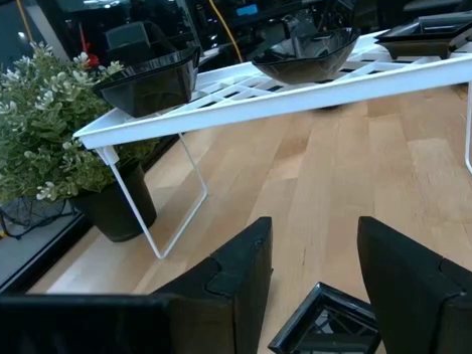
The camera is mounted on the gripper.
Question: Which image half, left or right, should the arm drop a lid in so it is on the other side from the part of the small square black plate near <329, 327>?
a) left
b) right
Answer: a) left

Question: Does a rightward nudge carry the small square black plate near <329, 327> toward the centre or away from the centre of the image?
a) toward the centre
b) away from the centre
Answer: b) away from the centre

